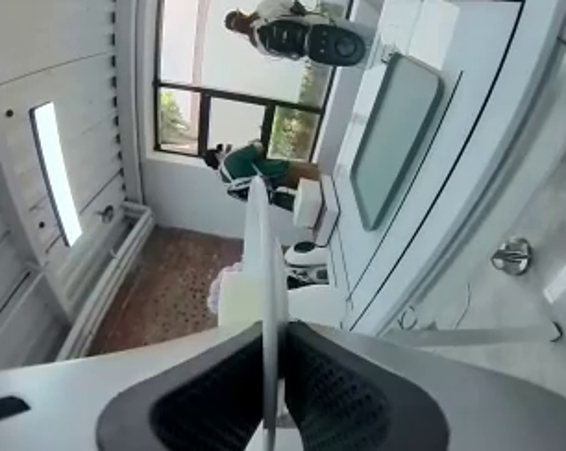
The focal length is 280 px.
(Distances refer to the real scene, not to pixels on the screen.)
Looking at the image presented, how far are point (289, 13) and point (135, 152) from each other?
259.7 centimetres

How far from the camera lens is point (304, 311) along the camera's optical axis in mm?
669

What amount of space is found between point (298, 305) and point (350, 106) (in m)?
2.882

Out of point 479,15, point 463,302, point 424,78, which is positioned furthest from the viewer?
point 463,302

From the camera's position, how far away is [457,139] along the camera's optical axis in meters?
0.340

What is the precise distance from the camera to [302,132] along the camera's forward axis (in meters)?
3.494

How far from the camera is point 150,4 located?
2356 millimetres

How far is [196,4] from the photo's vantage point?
8.320 ft

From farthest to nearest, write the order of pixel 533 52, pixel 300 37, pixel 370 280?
pixel 300 37
pixel 370 280
pixel 533 52

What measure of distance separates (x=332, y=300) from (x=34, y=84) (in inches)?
102.08

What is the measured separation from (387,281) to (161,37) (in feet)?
11.987

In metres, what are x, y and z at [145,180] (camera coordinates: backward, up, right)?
(-3.742, 0.620, -1.974)

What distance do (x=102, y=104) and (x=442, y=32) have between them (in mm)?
3395

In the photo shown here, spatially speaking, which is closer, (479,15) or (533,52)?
(533,52)

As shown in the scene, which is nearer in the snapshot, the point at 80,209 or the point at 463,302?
the point at 463,302

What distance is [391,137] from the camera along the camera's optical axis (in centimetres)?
54.2

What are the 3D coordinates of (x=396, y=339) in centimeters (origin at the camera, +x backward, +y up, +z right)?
(-66.6, -29.2, 28.5)

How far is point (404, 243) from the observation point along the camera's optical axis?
1.516ft

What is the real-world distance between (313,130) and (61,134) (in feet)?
9.291

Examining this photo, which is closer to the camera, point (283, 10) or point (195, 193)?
point (283, 10)

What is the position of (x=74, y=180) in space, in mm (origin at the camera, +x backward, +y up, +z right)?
(-2529, 429, -2183)

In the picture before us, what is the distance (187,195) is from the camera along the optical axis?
153.43 inches

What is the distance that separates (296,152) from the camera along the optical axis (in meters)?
3.684
